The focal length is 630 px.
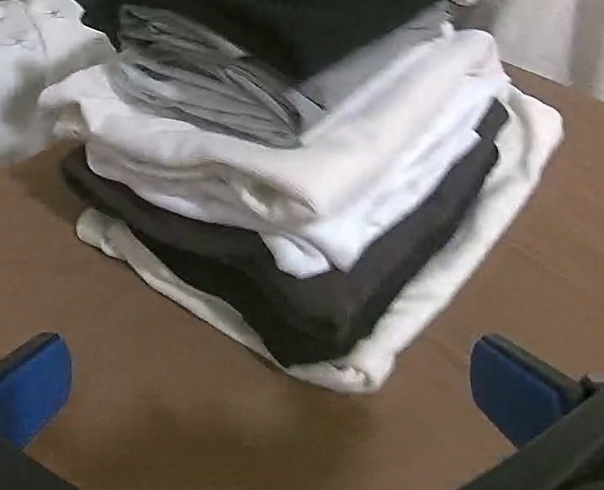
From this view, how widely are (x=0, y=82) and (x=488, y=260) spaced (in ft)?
1.716

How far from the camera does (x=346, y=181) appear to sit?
375 mm

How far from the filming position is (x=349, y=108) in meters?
0.394

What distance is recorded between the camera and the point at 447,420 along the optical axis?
1.378 feet

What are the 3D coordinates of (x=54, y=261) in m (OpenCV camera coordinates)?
(-0.209, 0.015, 0.503)

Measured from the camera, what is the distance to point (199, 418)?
0.405 metres

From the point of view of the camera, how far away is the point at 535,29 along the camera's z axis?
1.091m

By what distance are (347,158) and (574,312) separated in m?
0.275

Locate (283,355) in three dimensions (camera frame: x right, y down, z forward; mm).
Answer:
(-13, 77, 437)

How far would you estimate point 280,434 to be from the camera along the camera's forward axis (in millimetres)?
403

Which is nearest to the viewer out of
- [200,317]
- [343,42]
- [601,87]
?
[343,42]

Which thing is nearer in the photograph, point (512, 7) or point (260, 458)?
point (260, 458)

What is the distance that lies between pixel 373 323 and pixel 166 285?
16.8cm

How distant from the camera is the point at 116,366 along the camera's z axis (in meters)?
0.429

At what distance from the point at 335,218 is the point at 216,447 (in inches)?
6.51

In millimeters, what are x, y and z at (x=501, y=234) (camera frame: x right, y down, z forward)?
(193, -9, 587)

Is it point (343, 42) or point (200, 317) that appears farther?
point (200, 317)

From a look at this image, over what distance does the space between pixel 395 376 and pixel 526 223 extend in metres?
0.254

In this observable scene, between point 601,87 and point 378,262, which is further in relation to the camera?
point 601,87

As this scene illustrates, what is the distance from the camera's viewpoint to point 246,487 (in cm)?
36.8

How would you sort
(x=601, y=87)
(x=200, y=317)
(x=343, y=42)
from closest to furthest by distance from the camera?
(x=343, y=42), (x=200, y=317), (x=601, y=87)

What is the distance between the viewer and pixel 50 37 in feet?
2.075

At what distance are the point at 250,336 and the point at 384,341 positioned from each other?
98 mm
